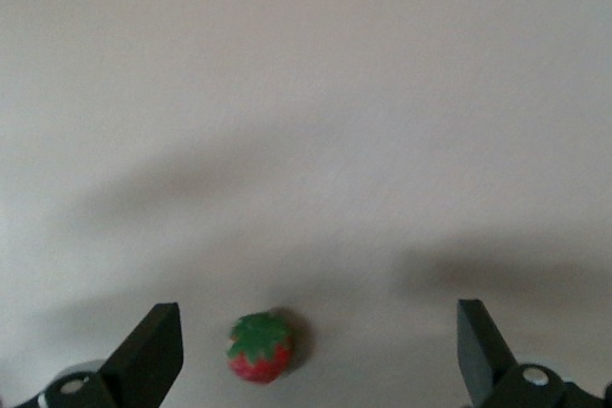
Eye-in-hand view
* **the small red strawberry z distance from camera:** 23.0cm
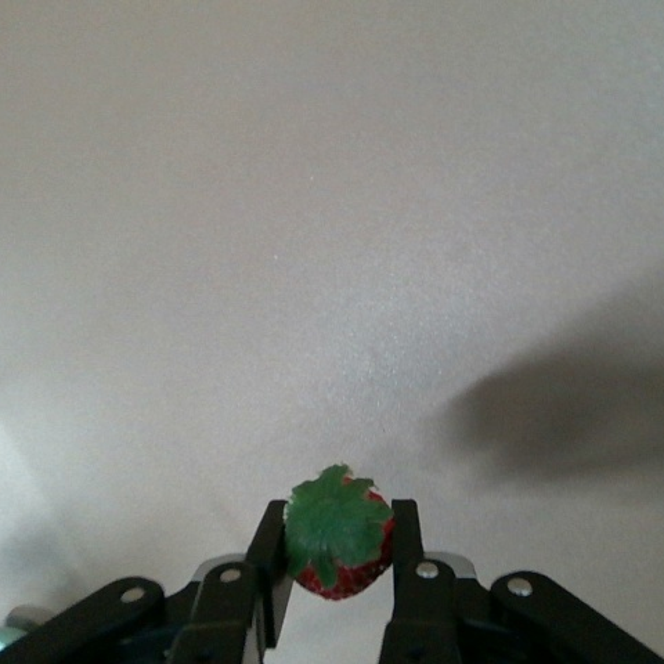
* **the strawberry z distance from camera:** 13.6cm
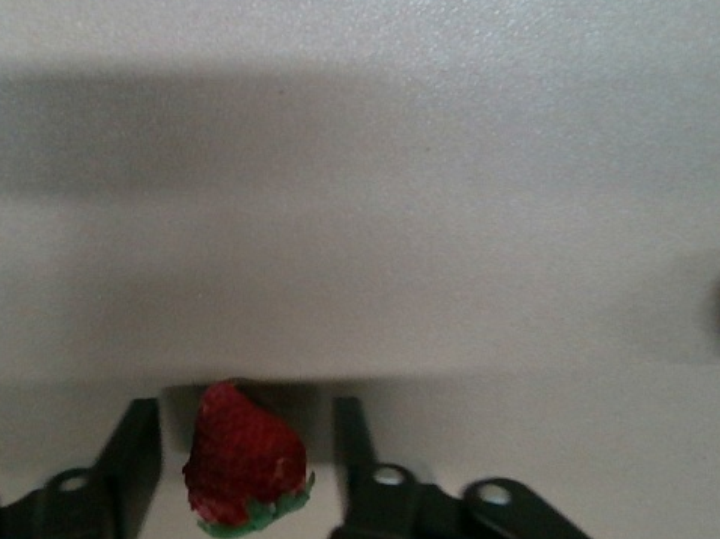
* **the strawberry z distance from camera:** 13.4cm
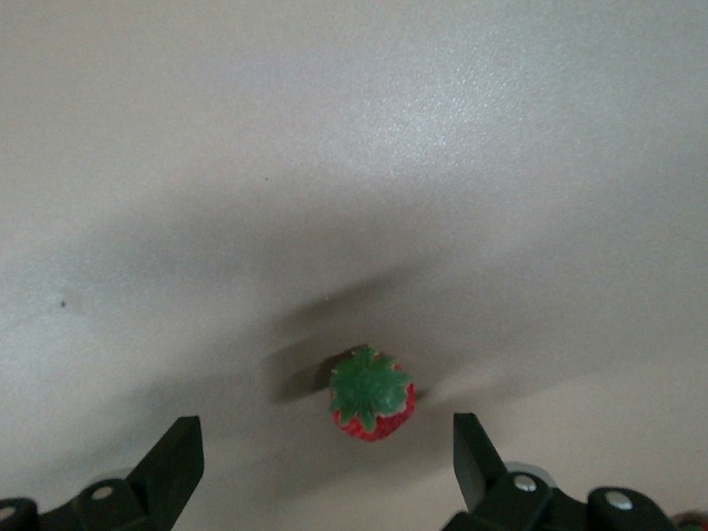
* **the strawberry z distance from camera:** 15.1cm
